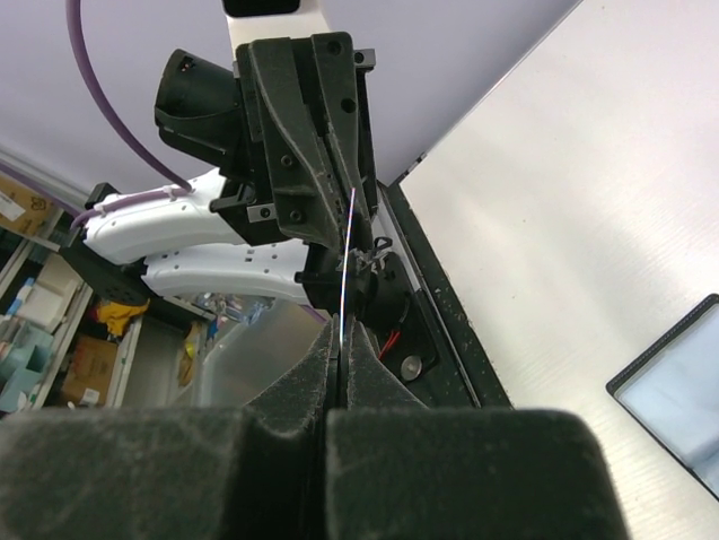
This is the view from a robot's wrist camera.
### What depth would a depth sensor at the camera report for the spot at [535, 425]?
3.3 cm.

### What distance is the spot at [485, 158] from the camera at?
58.1 cm.

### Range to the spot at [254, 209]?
26.1 cm.

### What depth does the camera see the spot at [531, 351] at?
40.6 cm.

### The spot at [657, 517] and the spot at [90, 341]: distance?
253.6 cm.

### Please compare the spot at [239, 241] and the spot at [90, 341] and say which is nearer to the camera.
The spot at [239, 241].

